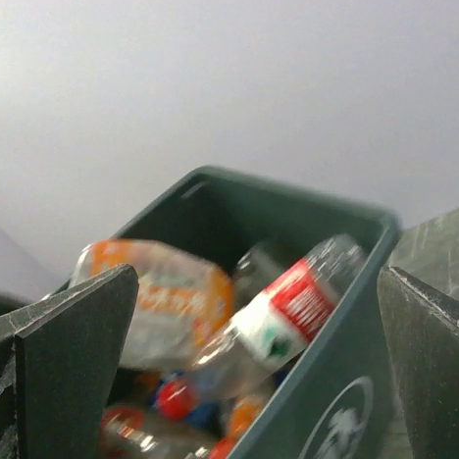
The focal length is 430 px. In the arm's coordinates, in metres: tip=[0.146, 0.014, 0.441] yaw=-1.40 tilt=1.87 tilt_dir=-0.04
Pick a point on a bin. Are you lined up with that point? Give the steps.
Bin: at (227, 209)
Spot straight below the gripper: below the image
Offset right in the image ≈ -0.125 m
Offset up in the image ≈ 0.330 m
Image right, in the arm's axes = (cos(yaw), sin(yaw)) = (cos(-1.40), sin(-1.40)) = (0.170, -0.985)
Image up, in the arm's axes = (-sin(yaw), cos(yaw)) = (0.985, 0.170)
Move = offset right * image right + offset up * image up = -0.125 * (0.170, -0.985) + 0.330 * (0.985, 0.170) = (0.304, 0.179) m
Target = tip + move = (0.146, 0.014) + (0.304, 0.179) = (0.450, 0.193) m
Distance to move = sqrt(0.304^2 + 0.179^2) = 0.353 m
Lined up (within 0.02 m)? 0.353 >= 0.02, so no
